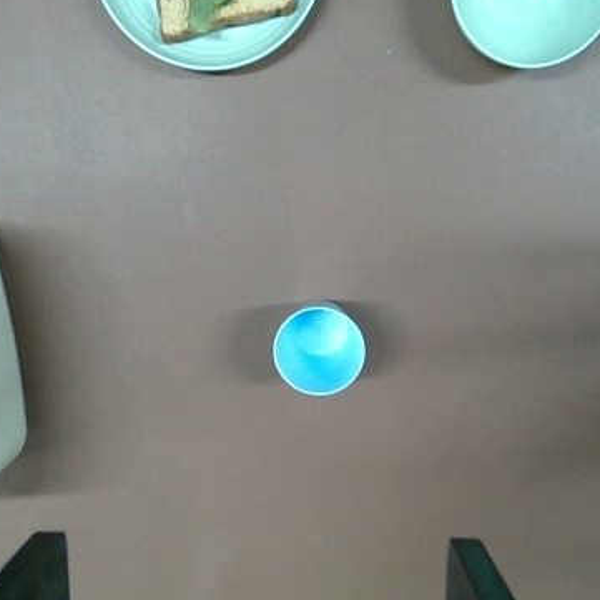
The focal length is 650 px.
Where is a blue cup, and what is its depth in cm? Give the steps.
Position in the image: (318, 348)
Opposite edges: (287, 382), (351, 319)
Apparent size = sqrt((351 - 287)^2 + (382 - 319)^2) = 90 px
Real size ≈ 8.5 cm
Distance = focal length * real size / apparent size = 650 * 8.5 / 90 = 61.4 cm
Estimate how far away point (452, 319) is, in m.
0.621
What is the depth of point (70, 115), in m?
0.580
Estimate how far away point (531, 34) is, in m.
0.545
